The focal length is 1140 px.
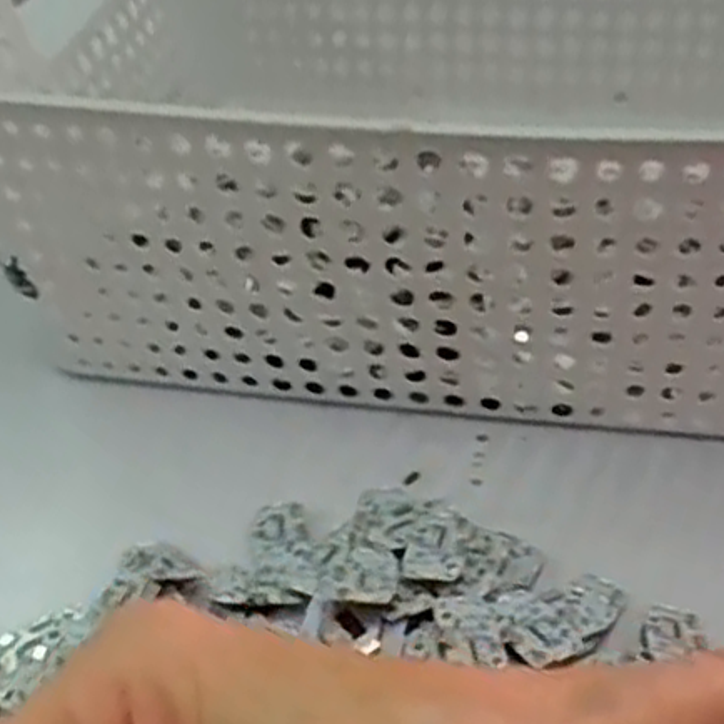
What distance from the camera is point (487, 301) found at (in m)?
0.37

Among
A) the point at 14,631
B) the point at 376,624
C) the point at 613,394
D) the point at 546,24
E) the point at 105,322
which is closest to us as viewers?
the point at 376,624

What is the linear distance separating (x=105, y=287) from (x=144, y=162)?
6.3cm

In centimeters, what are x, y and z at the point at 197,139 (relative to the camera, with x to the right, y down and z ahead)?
(-4.8, -6.5, 35.3)

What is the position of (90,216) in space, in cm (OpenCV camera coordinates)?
(-8.9, -4.7, 38.8)

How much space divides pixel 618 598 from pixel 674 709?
14.3 cm

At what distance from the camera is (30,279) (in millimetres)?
424

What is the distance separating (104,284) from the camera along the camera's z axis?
1.350ft

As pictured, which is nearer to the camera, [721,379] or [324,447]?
[721,379]

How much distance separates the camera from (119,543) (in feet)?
1.23

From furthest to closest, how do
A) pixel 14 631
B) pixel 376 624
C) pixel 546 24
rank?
1. pixel 546 24
2. pixel 14 631
3. pixel 376 624

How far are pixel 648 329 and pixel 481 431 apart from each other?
0.257 ft

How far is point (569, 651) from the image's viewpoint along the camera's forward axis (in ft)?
1.00

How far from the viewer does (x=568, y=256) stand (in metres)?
0.34

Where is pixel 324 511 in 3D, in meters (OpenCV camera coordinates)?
(-0.013, 0.051, 0.383)

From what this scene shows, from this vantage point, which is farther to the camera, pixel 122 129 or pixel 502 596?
pixel 122 129

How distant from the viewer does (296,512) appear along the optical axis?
1.245 feet

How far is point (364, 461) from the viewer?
40.6cm

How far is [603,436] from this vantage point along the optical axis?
40.1 cm

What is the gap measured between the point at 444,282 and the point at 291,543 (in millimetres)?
97

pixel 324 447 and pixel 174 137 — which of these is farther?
pixel 324 447

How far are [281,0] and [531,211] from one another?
30.6 centimetres

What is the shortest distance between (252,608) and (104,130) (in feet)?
0.50
